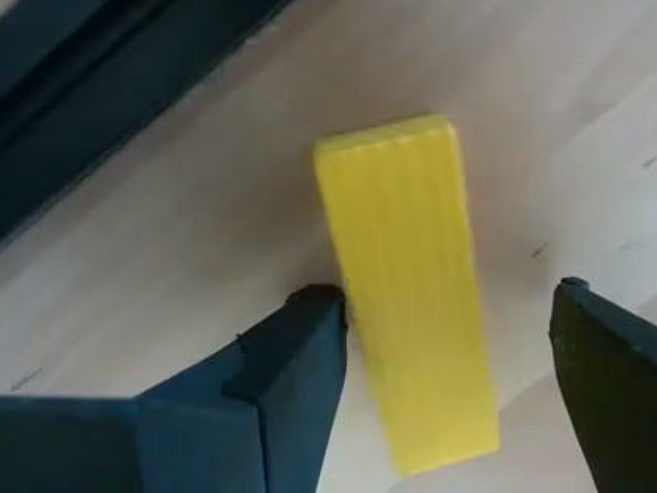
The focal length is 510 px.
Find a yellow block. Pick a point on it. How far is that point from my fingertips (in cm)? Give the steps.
Where the fingertips would meet: pixel (449, 302), depth ≈ 11.0 cm
Yellow block: pixel (388, 167), depth ≈ 8.5 cm
Forward = object depth - fingertip depth = 8.5 - 11.0 = -2.5 cm
Right of the fingertips ≈ -1.2 cm
Down from the fingertips ≈ -2.7 cm
Total distance = √(forward² + right² + down²) = √((-2.5)² + (-1.2)² + (-2.7)²) = 3.9 cm
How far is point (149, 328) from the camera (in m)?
0.095
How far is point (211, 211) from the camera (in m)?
0.090
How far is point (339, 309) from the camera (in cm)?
9.3
